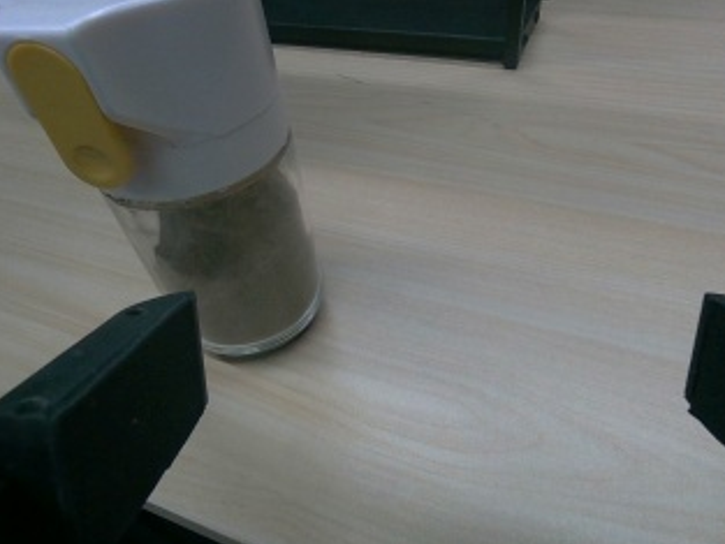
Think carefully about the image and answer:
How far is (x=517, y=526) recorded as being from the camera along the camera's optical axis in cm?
14.4

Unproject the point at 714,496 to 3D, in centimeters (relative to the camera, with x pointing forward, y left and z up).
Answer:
(14.2, -10.5, -6.7)

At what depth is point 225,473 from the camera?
0.547 feet

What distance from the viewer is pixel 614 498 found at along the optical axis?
0.14 metres

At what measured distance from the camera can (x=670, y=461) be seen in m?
0.15

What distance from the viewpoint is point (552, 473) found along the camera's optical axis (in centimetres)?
15.3

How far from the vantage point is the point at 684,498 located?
14.2cm

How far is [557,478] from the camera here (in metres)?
0.15

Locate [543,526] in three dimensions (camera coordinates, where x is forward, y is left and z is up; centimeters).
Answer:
(14.2, -5.3, -7.4)

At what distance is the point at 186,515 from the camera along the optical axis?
0.16 m
